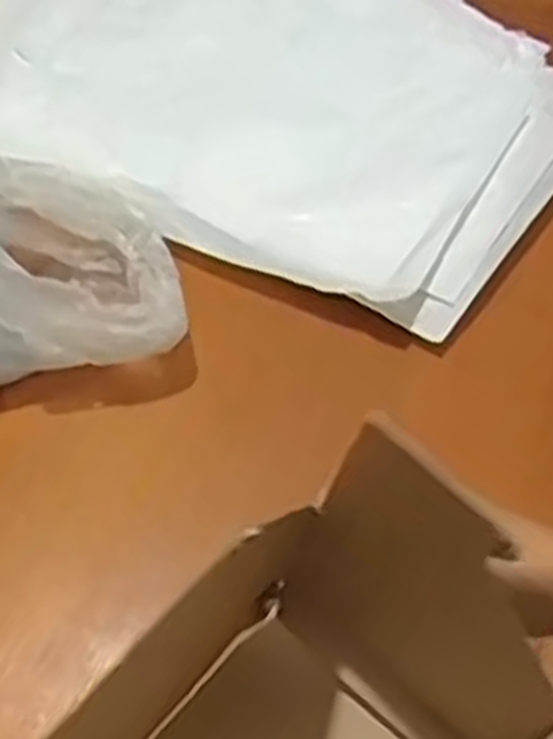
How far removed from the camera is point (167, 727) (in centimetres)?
53.9

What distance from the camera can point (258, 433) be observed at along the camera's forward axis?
68.7 centimetres

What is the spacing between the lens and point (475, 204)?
0.750 meters

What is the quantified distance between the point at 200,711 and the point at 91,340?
0.767ft

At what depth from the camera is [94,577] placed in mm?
606

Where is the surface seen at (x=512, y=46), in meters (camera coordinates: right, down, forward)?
(0.180, -0.248, 0.887)

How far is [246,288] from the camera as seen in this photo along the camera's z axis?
727 mm

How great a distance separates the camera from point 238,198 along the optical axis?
2.486 ft

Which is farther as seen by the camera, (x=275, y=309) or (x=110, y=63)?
(x=110, y=63)

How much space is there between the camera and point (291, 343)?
71.2 cm

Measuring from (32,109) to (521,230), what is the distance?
36.7 centimetres

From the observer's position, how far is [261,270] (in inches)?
28.68

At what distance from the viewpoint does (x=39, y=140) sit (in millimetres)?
792

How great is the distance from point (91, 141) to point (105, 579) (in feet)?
1.122

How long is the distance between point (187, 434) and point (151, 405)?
32 mm

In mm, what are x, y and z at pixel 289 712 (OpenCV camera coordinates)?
(7, 182, 549)

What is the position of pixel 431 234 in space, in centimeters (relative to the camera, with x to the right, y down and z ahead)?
(10.0, -8.6, 72.7)

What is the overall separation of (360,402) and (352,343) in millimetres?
41

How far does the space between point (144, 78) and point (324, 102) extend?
139mm
